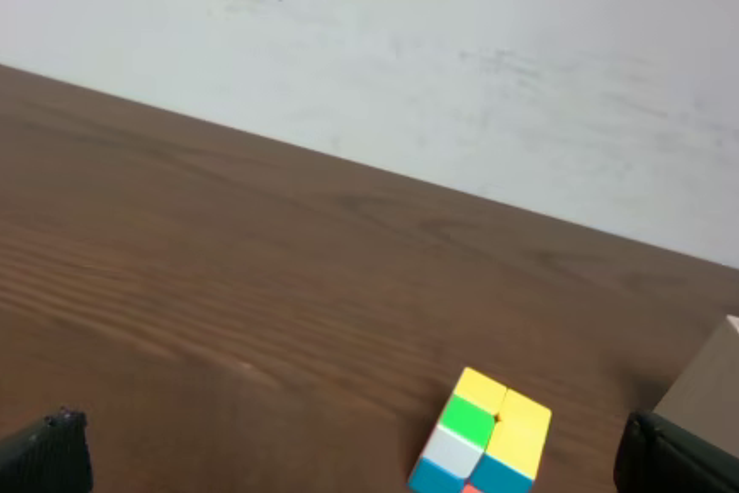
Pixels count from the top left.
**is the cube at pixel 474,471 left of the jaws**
No

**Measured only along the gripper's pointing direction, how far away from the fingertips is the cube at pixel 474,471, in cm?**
Roughly 11.6 cm

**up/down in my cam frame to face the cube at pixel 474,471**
Down

